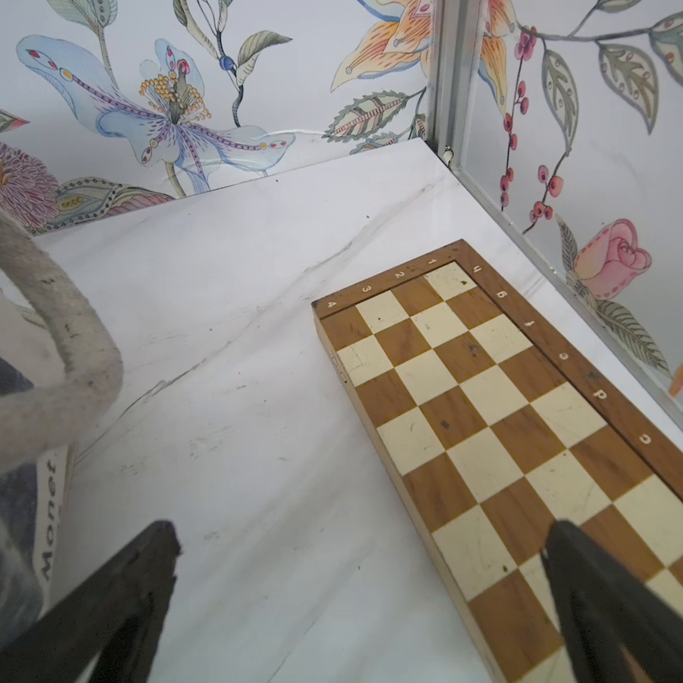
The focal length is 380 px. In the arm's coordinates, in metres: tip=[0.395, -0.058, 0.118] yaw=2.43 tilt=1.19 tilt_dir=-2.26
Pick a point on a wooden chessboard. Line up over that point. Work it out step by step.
Wooden chessboard: pixel (514, 442)
Spot straight below the gripper: (378, 611)
Gap right in the image ≈ 0.070 m
Gap up in the image ≈ 0.060 m
Image right, in the arm's axes = (cos(yaw), sin(yaw)) = (cos(2.43), sin(2.43)) = (-0.757, 0.653)
Image up, in the arm's axes = (-sin(yaw), cos(yaw)) = (-0.653, -0.757)
Move = gap right × image right + gap up × image up = 0.070 × (-0.757, 0.653) + 0.060 × (-0.653, -0.757) = (-0.092, 0.000) m
Target = tip + move = (0.395, -0.058) + (-0.092, 0.000) = (0.303, -0.058) m
Length of the move = √((-0.092)² + 0.000²) = 0.092 m
Already lined up (within 0.02 m)? 0.092 ≥ 0.02, so no
